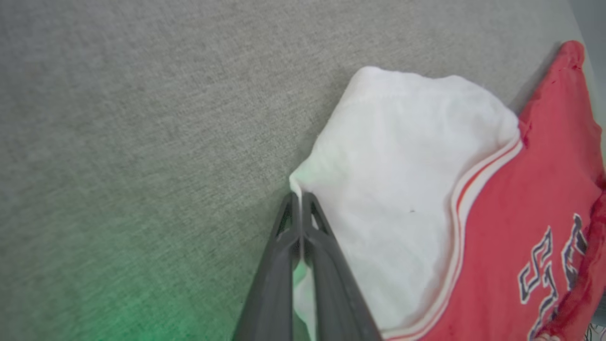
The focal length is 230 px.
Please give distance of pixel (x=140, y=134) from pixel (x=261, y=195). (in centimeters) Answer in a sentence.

Measured in 3D, the distance from pixel (x=140, y=134) to pixel (x=261, y=195) is 5.7 cm.

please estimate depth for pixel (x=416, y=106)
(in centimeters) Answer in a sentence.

Seen from the camera, pixel (x=416, y=106) lies at a depth of 13.6 cm.

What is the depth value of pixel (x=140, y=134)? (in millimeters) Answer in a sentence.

Pixel (x=140, y=134) has a depth from the camera of 97 mm.

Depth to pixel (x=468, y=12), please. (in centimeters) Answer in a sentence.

Pixel (x=468, y=12) appears at a camera distance of 19.3 cm.

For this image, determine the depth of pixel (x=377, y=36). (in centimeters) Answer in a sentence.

From the viewpoint of this photo, pixel (x=377, y=36) is 15.0 cm away.

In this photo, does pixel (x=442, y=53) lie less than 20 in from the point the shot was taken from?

Yep

